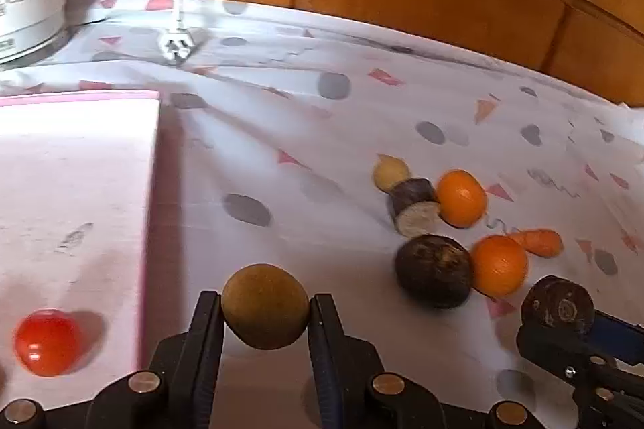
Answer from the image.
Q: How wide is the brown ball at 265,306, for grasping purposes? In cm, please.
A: 2.6cm.
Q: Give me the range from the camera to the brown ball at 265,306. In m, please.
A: 0.108m.
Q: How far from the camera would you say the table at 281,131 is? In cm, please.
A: 30.7cm.
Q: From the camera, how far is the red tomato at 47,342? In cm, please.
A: 13.9cm.
